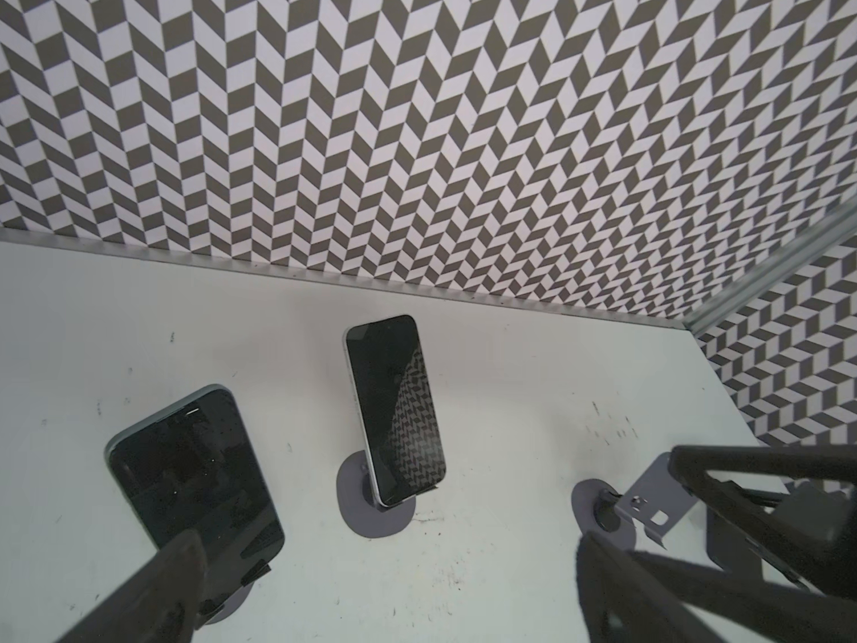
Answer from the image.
(1) To extend this photo's scene beyond the teal-edged phone, continuing away from the gripper, should I add canvas on the left or right edge?
Solution: left
(2) If the camera pans steadily, which direction, right or left, keeps the teal-edged phone in view the longest?
Solution: left
